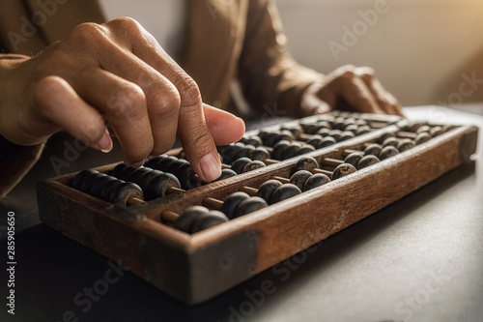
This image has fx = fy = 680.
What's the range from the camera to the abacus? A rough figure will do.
42 cm
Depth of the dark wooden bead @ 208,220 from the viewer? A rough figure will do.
36 cm
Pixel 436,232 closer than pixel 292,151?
Yes
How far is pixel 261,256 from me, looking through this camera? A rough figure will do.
37 cm
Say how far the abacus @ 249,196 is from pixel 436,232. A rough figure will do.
12 cm
